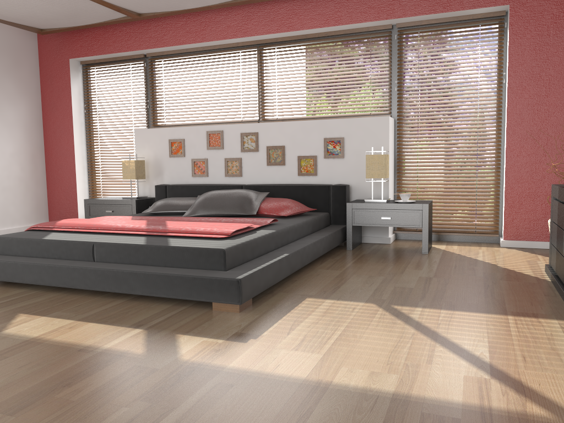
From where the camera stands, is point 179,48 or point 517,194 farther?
point 179,48

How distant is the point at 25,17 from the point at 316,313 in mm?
4555

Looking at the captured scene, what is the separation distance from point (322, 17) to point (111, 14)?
222 cm

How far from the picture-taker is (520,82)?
13.8 feet

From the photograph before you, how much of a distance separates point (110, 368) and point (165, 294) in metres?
0.83

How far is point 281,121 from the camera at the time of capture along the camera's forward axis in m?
5.22

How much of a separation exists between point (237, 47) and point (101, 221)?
266cm

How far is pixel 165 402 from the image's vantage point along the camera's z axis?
1.60m

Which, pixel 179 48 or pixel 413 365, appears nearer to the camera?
pixel 413 365

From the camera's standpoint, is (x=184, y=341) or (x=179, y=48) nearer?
(x=184, y=341)

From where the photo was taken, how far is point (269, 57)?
5.21m

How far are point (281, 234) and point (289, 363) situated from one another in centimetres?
163

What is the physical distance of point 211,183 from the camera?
5.31 meters

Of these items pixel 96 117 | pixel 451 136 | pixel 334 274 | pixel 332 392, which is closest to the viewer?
pixel 332 392

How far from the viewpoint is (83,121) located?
6.23 m

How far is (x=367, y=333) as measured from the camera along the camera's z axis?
2217mm

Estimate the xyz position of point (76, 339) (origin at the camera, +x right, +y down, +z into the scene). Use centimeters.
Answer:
(-93, 58, 220)

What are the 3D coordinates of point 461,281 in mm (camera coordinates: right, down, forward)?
(1159, 450, 3157)

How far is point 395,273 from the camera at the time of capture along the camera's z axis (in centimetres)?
341

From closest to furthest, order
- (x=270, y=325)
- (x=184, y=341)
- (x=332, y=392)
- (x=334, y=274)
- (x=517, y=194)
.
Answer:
(x=332, y=392), (x=184, y=341), (x=270, y=325), (x=334, y=274), (x=517, y=194)

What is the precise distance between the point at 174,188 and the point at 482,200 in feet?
10.2

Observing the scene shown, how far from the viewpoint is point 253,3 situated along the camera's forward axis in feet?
15.8

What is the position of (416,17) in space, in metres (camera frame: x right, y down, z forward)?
(1.24, -1.79, 4.50)
